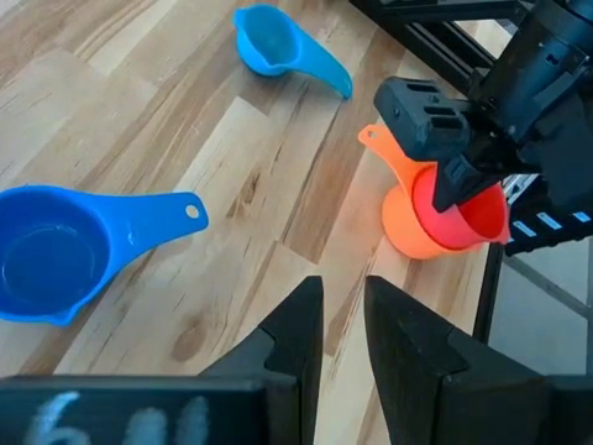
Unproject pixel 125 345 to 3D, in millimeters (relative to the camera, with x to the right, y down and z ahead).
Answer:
(-114, 82, 269)

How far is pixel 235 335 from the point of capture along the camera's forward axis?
30.0cm

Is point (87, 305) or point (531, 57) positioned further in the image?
point (87, 305)

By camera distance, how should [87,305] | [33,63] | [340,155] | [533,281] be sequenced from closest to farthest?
[87,305] < [33,63] < [340,155] < [533,281]

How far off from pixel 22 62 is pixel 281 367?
0.334 metres

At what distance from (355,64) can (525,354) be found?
161.0 centimetres

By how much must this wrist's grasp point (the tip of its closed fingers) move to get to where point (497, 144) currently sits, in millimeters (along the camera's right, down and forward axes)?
(109, -68, 132)

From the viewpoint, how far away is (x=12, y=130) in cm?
27.9

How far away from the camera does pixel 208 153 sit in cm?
33.5

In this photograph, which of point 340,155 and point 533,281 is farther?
point 533,281

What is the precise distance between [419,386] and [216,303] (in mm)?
252

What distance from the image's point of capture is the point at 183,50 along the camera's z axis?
35.4cm

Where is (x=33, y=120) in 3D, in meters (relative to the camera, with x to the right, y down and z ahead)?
(-0.184, -0.072, 0.286)

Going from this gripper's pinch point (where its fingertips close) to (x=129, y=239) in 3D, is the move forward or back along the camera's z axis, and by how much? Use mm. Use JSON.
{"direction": "forward", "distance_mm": 136}

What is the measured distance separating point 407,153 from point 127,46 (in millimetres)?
254

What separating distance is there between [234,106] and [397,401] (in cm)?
32.2

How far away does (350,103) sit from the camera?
420mm

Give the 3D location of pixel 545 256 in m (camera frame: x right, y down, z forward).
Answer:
(1.173, 0.160, 1.828)

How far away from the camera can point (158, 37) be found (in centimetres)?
34.7

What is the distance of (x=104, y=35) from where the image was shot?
0.327 meters

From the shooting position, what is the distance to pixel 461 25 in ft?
1.779

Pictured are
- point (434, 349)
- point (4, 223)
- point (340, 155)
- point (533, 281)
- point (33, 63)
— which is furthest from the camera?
point (533, 281)

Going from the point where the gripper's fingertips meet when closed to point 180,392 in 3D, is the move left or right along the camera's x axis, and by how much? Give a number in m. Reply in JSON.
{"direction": "left", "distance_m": 0.024}

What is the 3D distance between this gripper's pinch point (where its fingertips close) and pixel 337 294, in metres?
0.243

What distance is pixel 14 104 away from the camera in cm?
28.4

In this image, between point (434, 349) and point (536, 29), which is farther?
point (536, 29)

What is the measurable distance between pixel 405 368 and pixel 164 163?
0.283m
